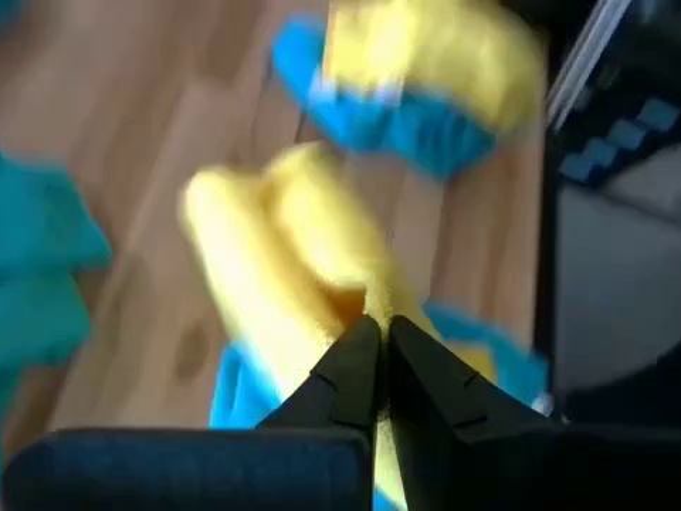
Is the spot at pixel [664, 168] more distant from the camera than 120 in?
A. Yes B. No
B.
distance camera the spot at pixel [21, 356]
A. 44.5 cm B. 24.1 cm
B.
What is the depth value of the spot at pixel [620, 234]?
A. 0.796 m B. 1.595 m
B.
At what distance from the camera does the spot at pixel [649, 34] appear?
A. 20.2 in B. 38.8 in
A.
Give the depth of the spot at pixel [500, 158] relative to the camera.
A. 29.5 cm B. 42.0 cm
B.
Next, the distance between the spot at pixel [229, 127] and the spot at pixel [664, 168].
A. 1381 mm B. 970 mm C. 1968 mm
C.
